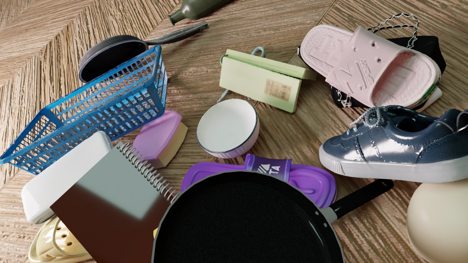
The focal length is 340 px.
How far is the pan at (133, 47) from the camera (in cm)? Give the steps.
Opposite edges: (78, 78), (206, 22)
Physical span parallel to the image plane ≈ 35.9 cm
Span in the image = √((206 − 78)² + (78 − 22)²) = 140 px
Depth = focal length × physical span / span in the image = 340 × 35.9 / 140 = 87.2 cm
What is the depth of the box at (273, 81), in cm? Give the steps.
Opposite edges: (221, 57), (315, 79)
Physical span parallel to the image plane ≈ 19.7 cm
Span in the image = √((315 − 221)² + (79 − 57)²) = 97 px
Depth = focal length × physical span / span in the image = 340 × 19.7 / 97 = 69.1 cm
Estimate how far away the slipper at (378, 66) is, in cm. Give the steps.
Opposite edges: (302, 41), (432, 97)
Physical span parallel to the image plane ≈ 21.1 cm
Span in the image = √((432 − 302)² + (97 − 41)²) = 142 px
Depth = focal length × physical span / span in the image = 340 × 21.1 / 142 = 50.5 cm
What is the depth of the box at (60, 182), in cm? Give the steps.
Opposite edges: (108, 135), (26, 218)
Physical span parallel to the image plane ≈ 22.3 cm
Span in the image = √((108 − 26)² + (218 − 135)²) = 117 px
Depth = focal length × physical span / span in the image = 340 × 22.3 / 117 = 64.8 cm
